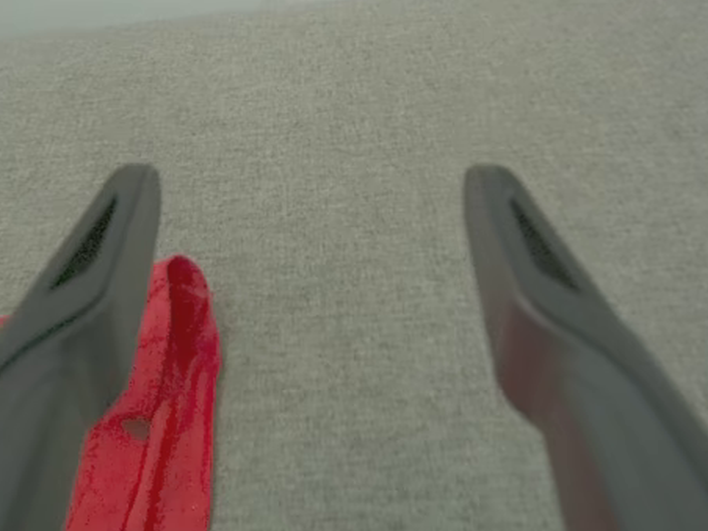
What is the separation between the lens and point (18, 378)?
73 millimetres

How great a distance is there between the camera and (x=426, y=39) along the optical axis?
1.094 ft

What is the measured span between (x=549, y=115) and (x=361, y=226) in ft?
0.298

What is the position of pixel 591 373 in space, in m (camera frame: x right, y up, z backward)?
(0.023, -0.010, -0.079)

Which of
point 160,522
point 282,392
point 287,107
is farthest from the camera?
point 287,107

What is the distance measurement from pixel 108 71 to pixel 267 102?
88 mm

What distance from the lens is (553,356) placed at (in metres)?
0.082

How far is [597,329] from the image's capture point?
8.3 cm

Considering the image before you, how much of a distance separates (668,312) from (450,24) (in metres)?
0.178

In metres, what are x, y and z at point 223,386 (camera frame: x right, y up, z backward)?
(-0.036, -0.032, -0.214)

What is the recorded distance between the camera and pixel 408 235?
0.808 ft

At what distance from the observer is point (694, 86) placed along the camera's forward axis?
0.969 feet

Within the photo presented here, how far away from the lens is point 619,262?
0.237m

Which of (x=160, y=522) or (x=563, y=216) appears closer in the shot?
(x=160, y=522)

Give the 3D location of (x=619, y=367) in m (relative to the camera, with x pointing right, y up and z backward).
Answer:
(0.026, -0.010, -0.079)

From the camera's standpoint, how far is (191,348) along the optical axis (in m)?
0.215

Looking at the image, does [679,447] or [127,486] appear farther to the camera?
[127,486]

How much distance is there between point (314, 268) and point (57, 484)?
0.553 feet

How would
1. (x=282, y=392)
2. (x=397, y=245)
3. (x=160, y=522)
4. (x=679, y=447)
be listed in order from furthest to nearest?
(x=397, y=245) > (x=282, y=392) > (x=160, y=522) > (x=679, y=447)

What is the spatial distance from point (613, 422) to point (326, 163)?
0.207 meters

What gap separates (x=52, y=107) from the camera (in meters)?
0.314

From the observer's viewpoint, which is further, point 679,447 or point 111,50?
point 111,50

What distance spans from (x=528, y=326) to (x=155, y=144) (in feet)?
0.751
